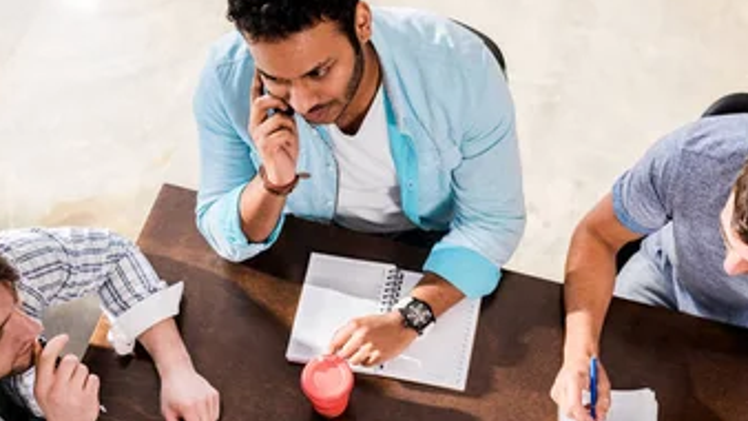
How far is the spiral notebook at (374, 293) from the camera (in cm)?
181.5
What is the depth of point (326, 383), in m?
1.70
